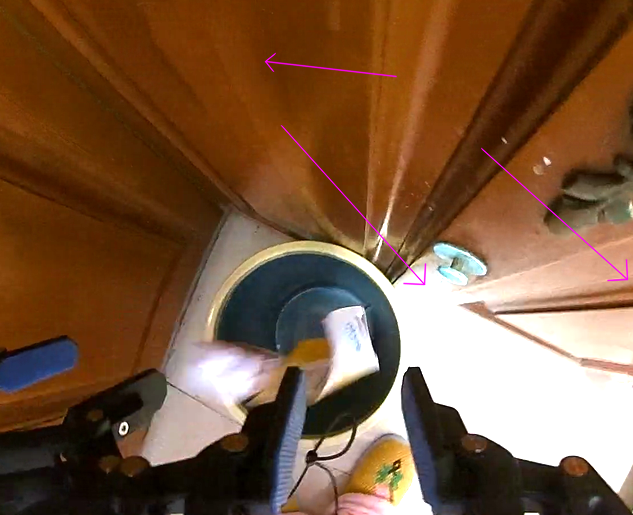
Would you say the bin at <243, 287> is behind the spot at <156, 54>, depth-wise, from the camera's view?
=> Yes.
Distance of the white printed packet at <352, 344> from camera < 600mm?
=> Yes.
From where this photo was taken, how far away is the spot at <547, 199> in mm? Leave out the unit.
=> 93
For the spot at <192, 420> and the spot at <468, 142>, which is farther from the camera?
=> spot at <192, 420>
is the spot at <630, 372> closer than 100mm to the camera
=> No.
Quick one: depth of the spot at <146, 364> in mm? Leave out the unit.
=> 529
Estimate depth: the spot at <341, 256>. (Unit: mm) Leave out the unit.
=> 393
